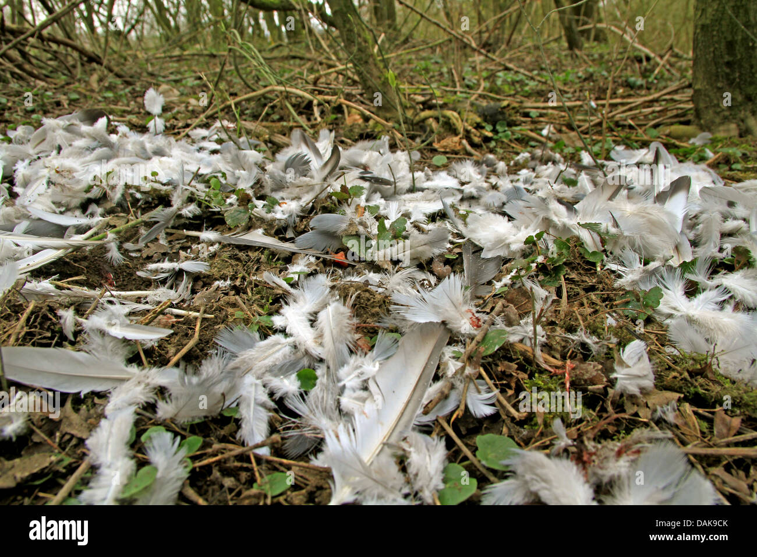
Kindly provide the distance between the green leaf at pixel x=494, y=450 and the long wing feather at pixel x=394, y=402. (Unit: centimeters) Looks like 5.9 cm.
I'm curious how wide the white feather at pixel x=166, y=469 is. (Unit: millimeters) About 20 mm, judging by the image.
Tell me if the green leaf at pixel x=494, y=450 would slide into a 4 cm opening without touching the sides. Yes
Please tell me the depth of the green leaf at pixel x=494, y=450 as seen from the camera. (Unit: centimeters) Roughly 26.6 cm from the viewpoint.
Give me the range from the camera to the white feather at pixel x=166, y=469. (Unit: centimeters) About 24.9 cm from the camera.
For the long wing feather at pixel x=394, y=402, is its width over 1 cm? Yes
